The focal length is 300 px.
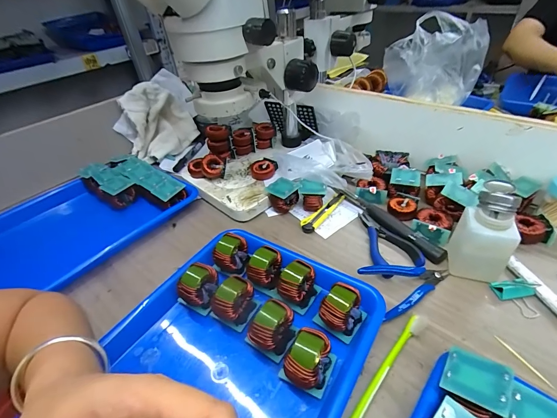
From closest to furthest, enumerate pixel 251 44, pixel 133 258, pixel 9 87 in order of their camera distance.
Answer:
1. pixel 251 44
2. pixel 133 258
3. pixel 9 87

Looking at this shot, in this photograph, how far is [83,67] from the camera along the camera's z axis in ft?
3.687

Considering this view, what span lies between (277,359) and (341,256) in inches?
6.99

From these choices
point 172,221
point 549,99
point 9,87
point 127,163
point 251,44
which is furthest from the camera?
point 9,87

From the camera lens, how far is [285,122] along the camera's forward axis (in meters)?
0.642

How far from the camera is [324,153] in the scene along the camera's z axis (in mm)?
566

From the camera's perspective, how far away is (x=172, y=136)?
2.299ft

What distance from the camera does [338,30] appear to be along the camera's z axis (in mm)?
636

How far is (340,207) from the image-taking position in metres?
0.517

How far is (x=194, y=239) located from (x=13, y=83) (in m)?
0.973

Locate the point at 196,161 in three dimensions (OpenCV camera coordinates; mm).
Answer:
(-161, -92, 581)

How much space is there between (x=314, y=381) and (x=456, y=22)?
75.5 cm

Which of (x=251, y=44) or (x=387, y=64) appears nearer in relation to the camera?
(x=251, y=44)

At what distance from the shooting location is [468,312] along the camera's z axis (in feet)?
1.159

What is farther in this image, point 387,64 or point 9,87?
point 9,87

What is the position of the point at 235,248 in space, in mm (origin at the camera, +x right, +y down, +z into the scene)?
(-57, 53, 398)

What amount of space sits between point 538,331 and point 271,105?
566mm

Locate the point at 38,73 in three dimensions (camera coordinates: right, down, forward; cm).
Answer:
(-81.0, -45.6, 100.1)

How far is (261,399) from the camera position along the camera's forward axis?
292mm

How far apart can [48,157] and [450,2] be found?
2.101 meters

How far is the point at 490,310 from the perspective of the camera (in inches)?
13.91

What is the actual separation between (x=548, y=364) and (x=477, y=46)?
26.10 inches

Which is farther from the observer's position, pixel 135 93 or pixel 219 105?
pixel 135 93
